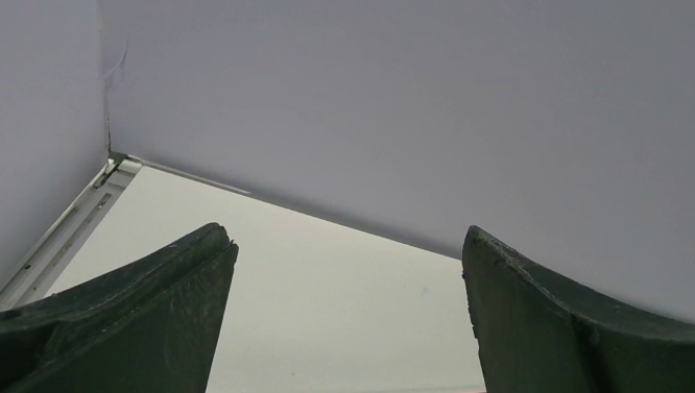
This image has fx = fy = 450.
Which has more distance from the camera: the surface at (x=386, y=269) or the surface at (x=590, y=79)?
surface at (x=386, y=269)
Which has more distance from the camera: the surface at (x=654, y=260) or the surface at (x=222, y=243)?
surface at (x=654, y=260)
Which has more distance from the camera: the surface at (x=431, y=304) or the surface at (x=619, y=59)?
surface at (x=431, y=304)
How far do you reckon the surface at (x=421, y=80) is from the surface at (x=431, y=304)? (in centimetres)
30.4
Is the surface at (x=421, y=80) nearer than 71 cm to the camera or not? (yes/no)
yes
